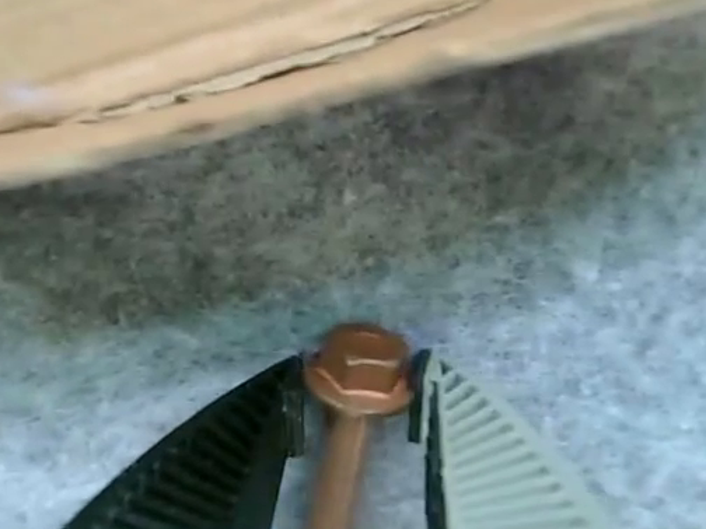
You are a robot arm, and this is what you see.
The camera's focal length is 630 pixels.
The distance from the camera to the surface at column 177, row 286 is 11.3 centimeters.
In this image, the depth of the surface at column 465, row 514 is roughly 8.4 centimeters.
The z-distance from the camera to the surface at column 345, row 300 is 11.4 centimeters.
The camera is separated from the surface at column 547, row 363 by 11.9 centimeters.
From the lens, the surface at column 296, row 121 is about 10.4 centimeters away.
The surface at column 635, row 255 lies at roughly 11.3 centimeters from the camera.
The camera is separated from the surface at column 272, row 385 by 11.1 centimeters.
